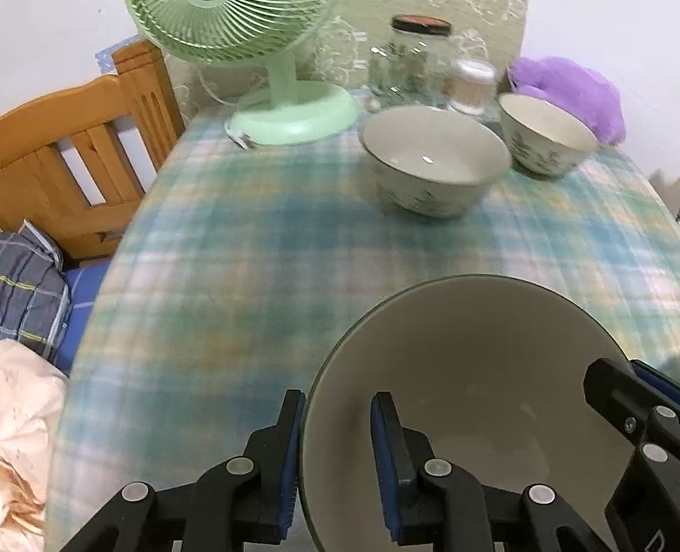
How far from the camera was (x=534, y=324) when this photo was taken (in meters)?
0.121

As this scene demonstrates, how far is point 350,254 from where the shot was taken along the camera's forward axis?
10.95 inches

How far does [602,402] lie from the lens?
0.094 m

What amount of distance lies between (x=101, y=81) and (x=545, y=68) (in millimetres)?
696

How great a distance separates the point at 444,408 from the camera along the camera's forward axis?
136 mm

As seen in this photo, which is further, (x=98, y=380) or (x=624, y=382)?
(x=98, y=380)

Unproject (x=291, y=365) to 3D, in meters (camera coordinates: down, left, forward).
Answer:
(0.058, 0.032, 0.221)

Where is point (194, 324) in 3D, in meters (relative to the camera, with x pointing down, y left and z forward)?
(0.034, 0.108, 0.241)

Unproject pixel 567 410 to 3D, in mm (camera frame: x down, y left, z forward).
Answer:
(53, -95, 114)

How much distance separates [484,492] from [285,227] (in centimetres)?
26.5

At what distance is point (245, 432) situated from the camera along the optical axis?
0.631 ft

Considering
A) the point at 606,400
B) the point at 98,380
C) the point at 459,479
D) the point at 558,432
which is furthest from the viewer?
the point at 98,380

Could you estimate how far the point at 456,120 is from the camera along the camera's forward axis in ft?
0.967

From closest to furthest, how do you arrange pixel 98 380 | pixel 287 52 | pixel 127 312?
pixel 98 380, pixel 127 312, pixel 287 52

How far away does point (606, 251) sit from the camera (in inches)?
11.12

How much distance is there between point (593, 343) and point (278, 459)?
11.9 cm

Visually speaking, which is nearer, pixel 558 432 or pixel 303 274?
pixel 558 432

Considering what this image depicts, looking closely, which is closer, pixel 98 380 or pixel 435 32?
pixel 98 380

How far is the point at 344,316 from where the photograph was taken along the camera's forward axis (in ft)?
0.797

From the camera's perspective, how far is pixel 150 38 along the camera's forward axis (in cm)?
26.2

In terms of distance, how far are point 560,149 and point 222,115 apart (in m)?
0.438

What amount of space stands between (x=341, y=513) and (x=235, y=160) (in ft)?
1.206

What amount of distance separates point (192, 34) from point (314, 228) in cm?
22.7
